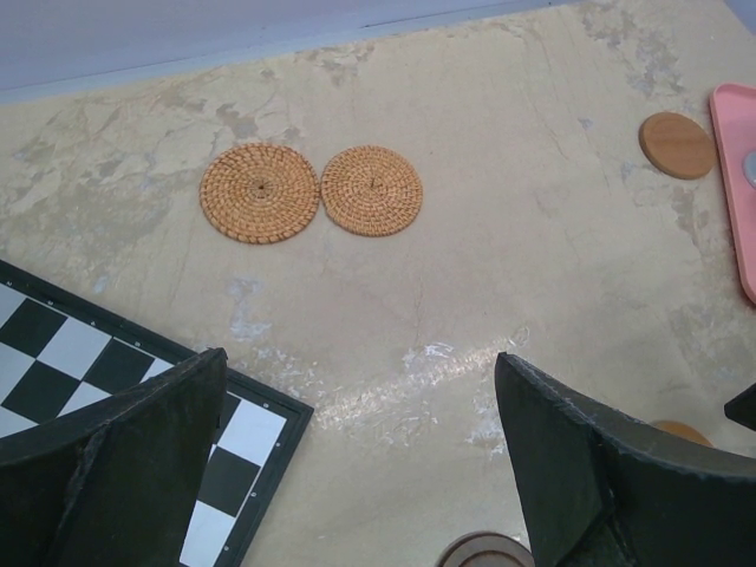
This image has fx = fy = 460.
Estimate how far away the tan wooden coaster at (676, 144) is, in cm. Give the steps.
Actual size ≈ 8.9 cm
Opposite edges: (649, 118), (705, 174)
Apparent size = √((705 − 649)² + (174 − 118)²) = 79 px
Distance from the camera = focal length × actual size ÷ apparent size = 460 × 8.9 ÷ 79 = 51.8 cm
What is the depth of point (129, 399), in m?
0.099
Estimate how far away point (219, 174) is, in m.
0.420
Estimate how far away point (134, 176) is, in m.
0.411
